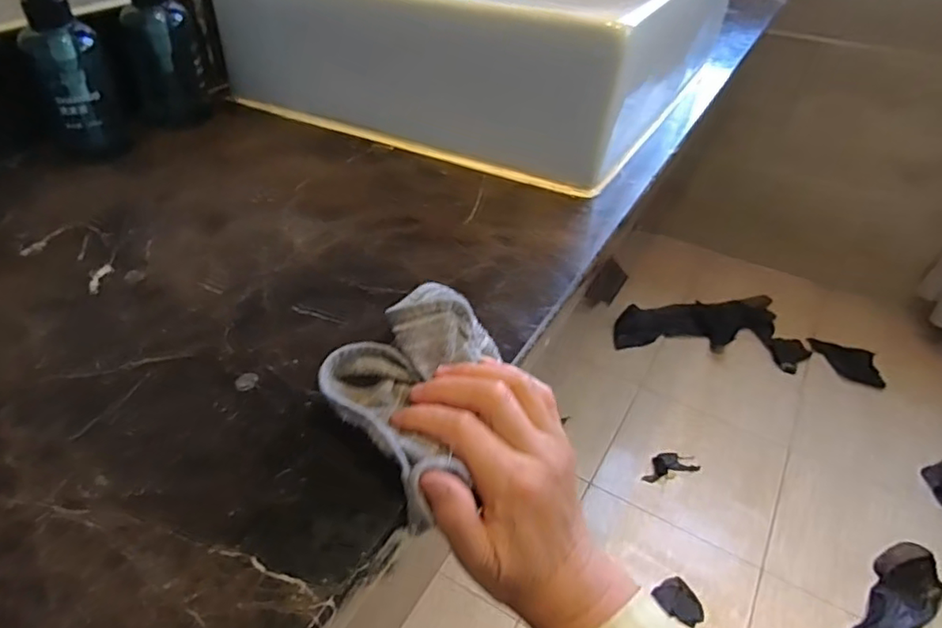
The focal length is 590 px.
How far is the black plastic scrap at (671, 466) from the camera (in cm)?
106.7
